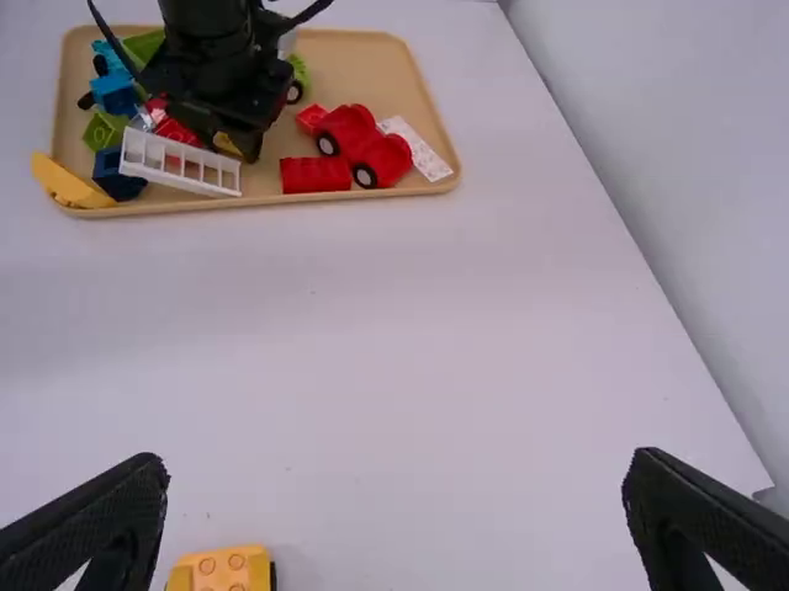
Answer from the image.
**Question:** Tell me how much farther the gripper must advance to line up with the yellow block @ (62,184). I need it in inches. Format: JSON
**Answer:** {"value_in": 12.1}

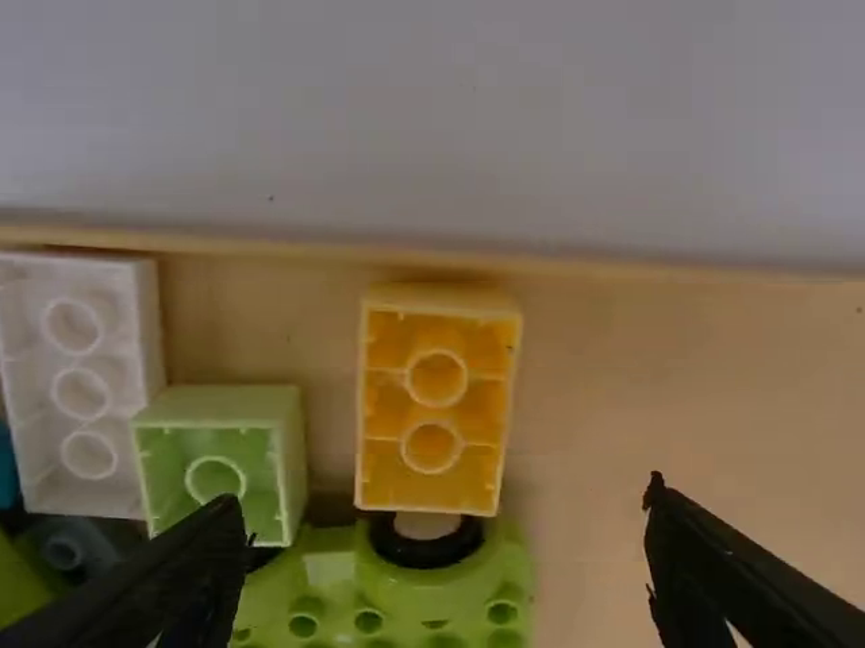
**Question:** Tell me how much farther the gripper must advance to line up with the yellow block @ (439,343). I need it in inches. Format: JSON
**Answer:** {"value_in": 1.1}

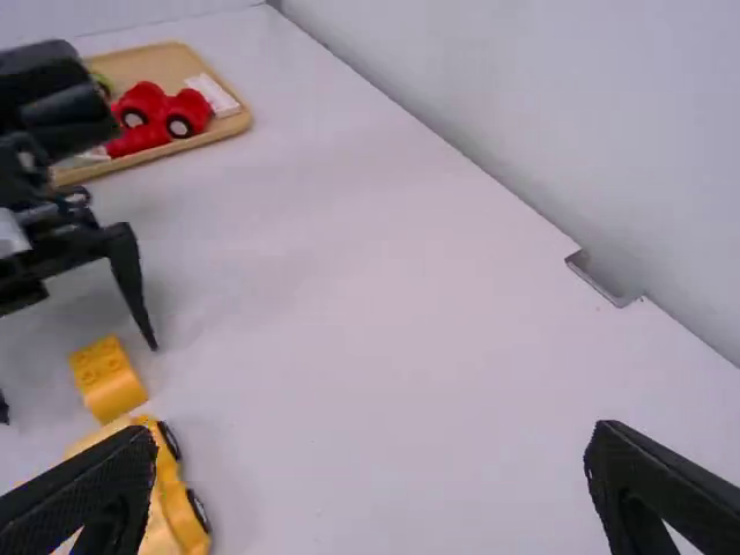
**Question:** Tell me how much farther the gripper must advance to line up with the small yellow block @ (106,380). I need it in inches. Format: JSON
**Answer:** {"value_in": 6.4}

